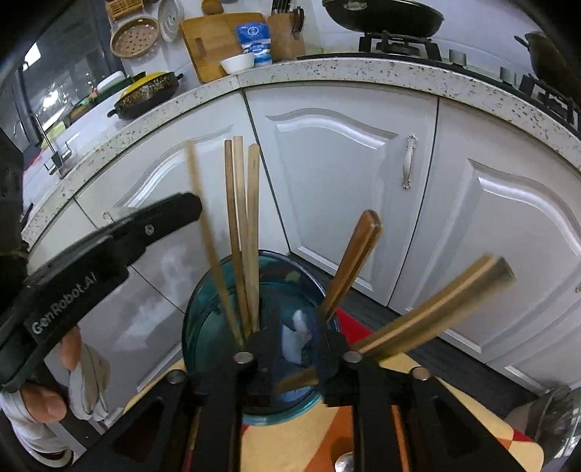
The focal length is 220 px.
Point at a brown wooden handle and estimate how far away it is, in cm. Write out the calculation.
Location: (354, 257)
Edges: (341, 260), (361, 270)
Span in pixels = sqrt((361 - 341)^2 + (270 - 260)^2) = 22 px
Real span ≈ 1.0 cm
Distance from the camera = focal length * real span / span in pixels = 220 * 1.0 / 22 = 10.0 cm
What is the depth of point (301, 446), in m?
0.179
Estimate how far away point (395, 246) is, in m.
0.495
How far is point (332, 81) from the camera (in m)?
0.294
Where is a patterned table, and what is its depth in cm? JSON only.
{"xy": [290, 446], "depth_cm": 18.1}
